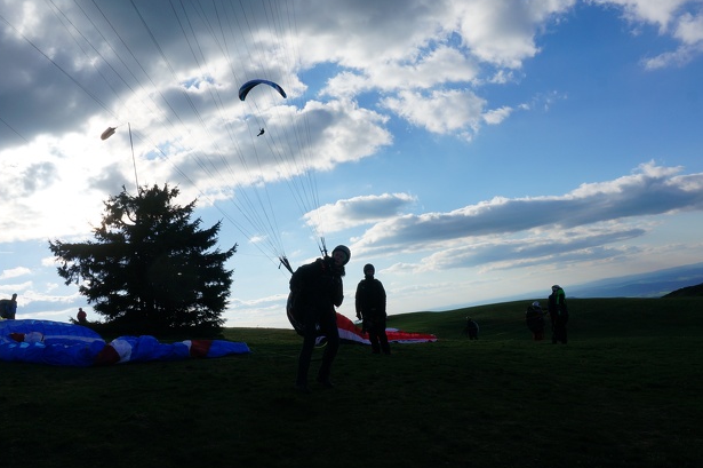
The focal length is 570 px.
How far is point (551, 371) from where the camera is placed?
11550 mm

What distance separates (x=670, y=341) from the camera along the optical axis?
1843cm

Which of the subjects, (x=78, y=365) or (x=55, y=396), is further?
(x=78, y=365)

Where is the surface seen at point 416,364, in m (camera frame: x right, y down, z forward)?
(1.36, 2.74, 12.16)

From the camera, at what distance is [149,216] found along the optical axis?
1114 inches

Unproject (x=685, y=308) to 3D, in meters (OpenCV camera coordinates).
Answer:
(20.94, 4.67, 37.10)

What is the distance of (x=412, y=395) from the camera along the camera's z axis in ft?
29.9

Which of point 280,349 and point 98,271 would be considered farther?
point 98,271

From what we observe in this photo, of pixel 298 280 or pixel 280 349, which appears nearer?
pixel 298 280

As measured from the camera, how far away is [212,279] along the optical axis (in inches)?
1128

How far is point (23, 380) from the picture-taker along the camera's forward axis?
10.4m

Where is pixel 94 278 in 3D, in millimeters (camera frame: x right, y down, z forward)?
(-12552, 2173, 27484)

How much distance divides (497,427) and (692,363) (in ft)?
24.9

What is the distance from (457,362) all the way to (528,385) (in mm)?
2573

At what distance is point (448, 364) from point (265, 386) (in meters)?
4.17

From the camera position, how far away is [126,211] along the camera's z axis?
2838cm

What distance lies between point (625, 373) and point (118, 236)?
23464 millimetres

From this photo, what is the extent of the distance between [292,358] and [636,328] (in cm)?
2685

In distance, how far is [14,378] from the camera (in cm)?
1059

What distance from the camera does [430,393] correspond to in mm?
9254

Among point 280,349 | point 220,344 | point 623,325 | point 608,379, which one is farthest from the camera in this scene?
point 623,325

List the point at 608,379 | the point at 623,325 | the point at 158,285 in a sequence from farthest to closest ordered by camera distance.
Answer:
the point at 623,325 > the point at 158,285 > the point at 608,379

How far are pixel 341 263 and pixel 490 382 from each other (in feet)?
11.0
